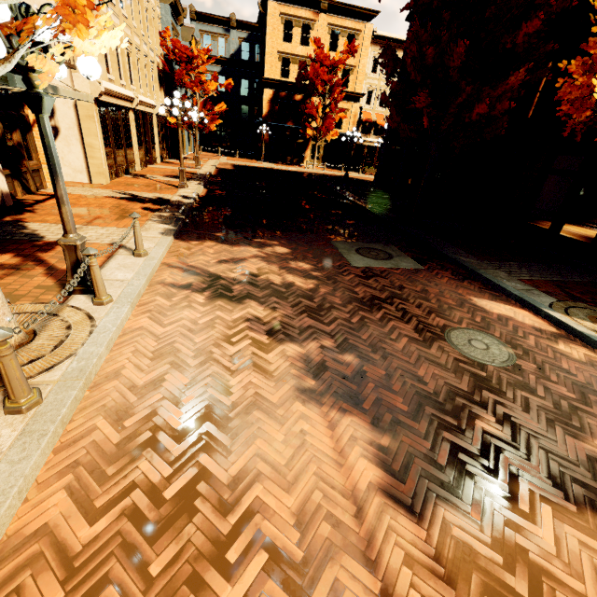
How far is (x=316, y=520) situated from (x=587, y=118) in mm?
7944

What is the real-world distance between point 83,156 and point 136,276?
10.3 meters

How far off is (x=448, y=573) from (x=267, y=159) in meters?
38.2

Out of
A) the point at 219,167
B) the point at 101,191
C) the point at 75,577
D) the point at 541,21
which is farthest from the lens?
the point at 219,167

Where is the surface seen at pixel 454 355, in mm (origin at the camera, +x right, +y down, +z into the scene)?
(2376, 872, 4539)

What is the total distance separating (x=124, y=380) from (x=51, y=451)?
0.91m

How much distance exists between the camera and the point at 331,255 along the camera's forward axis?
807 cm

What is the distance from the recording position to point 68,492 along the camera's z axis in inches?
92.0

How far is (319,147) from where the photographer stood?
35.9 metres

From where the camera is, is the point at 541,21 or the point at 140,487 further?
the point at 541,21

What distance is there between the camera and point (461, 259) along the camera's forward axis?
849cm

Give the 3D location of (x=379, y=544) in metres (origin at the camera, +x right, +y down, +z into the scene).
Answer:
(0.61, 1.86, 2.25)

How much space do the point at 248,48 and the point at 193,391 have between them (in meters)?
49.6

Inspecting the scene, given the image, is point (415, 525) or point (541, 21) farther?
point (541, 21)

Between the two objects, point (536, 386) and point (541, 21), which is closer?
point (536, 386)

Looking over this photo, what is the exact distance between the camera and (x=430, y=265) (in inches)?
324

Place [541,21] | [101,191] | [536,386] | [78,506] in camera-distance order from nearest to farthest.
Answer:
[78,506]
[536,386]
[541,21]
[101,191]

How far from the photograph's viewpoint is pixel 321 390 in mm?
3598

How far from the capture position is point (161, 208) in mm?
9922

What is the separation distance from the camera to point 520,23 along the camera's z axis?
27.6 ft

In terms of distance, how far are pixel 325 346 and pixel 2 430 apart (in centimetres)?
348

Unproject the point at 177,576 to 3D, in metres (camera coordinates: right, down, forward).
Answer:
(-0.80, 1.83, 1.97)

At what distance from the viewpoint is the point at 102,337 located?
378 centimetres
